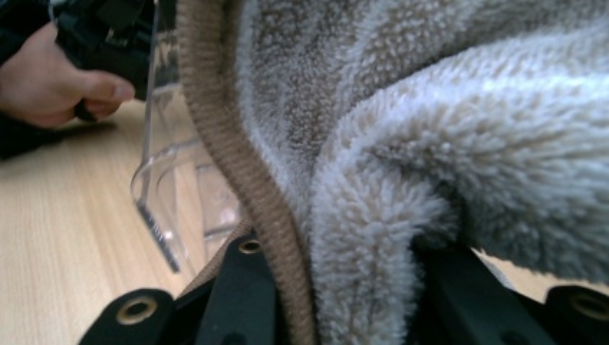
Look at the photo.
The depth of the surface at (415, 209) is 0.060 metres.
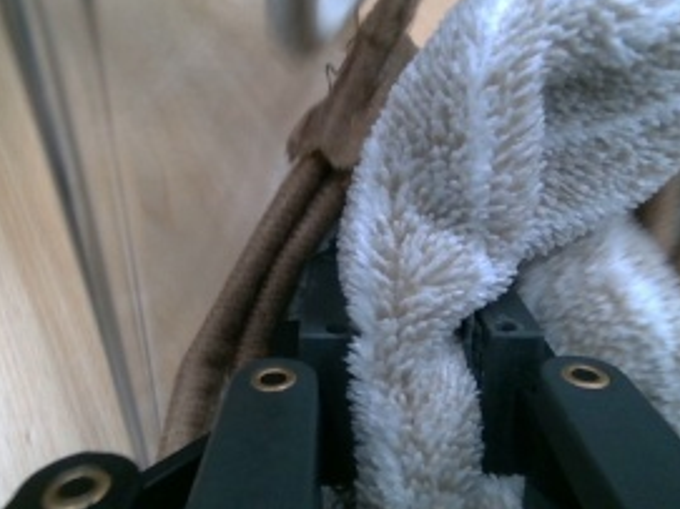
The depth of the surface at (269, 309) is 0.105 metres.
